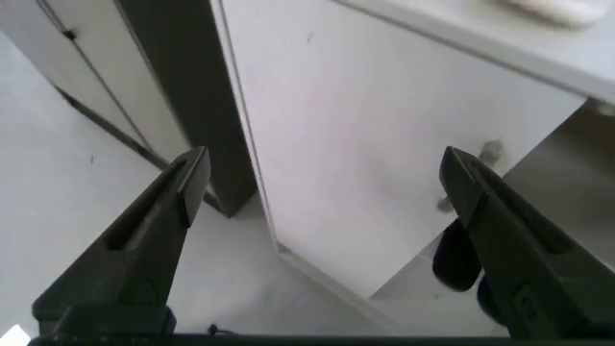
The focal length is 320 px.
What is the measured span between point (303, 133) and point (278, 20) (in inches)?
5.78

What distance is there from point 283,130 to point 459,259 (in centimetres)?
35.2

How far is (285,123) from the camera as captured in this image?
41.5cm

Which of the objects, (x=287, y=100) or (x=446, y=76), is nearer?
(x=446, y=76)

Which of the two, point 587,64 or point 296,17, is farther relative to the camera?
point 296,17

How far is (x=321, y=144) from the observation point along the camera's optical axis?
0.405 meters

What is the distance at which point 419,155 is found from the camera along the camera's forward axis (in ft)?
1.054

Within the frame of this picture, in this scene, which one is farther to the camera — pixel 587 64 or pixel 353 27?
pixel 353 27

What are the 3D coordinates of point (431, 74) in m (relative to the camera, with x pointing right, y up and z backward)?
(0.099, 0.077, -0.247)

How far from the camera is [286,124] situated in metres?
0.416

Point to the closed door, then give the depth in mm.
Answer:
(356, 153), 379 mm

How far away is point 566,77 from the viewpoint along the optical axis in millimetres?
193

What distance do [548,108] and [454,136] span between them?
0.076 metres

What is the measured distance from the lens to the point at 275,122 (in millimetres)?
427

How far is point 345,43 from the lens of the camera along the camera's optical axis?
0.271 m

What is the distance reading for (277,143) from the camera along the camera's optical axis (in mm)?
467

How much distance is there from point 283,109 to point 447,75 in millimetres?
206

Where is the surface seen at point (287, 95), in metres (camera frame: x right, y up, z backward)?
(-0.022, 0.090, -0.369)
